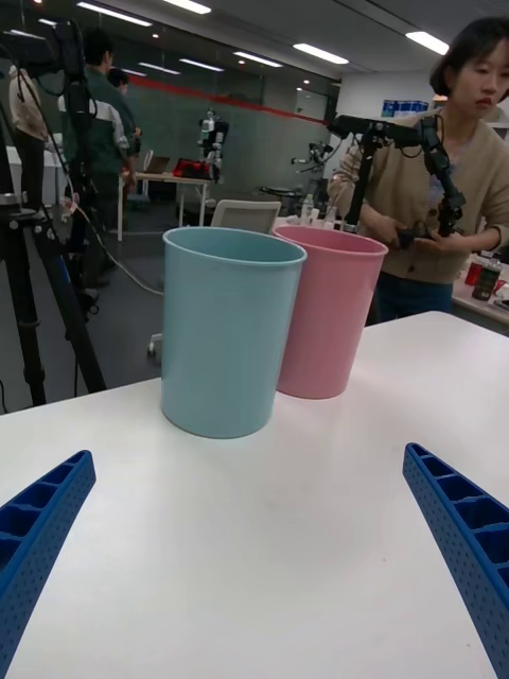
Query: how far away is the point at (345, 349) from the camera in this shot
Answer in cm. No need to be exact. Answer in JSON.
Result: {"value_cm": 57}
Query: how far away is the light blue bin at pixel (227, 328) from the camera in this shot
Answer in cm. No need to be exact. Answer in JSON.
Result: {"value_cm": 41}
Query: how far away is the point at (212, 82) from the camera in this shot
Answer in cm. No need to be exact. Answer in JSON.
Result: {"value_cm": 510}
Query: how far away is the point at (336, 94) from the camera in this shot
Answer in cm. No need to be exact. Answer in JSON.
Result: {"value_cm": 565}
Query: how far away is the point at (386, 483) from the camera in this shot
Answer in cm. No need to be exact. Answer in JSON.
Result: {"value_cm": 45}
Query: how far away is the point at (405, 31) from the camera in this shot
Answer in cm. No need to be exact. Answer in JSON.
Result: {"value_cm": 440}
